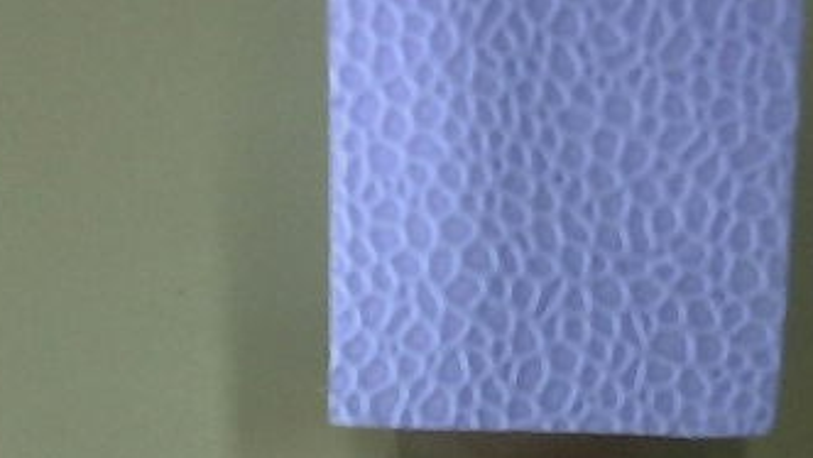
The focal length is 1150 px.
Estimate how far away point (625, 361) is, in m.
0.149
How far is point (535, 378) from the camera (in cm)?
15.0
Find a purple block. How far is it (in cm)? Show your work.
Pixel: (564, 145)
Edge pixels: (331, 200), (789, 206)
Size in the image = sqrt((789 - 331)^2 + (206 - 200)^2) = 458 px
Physical size: about 5.9 cm
Distance = focal length * physical size / size in the image = 1150 * 5.9 / 458 = 14.8 cm
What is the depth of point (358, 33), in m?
0.143
